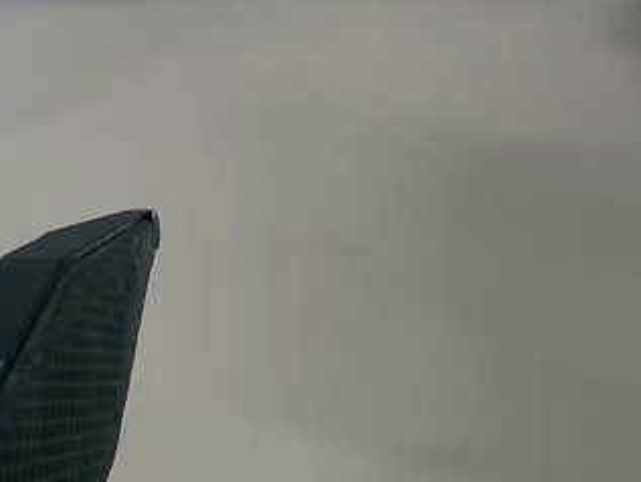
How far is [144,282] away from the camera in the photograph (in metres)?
0.100

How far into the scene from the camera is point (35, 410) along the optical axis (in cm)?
6.8

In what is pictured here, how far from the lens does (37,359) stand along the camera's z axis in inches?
2.68

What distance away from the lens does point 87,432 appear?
79 millimetres

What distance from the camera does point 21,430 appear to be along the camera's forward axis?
0.066 metres

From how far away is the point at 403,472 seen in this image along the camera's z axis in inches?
4.71

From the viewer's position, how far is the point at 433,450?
12.0cm

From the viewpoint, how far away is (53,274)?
75 millimetres

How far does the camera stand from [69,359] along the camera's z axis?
74mm
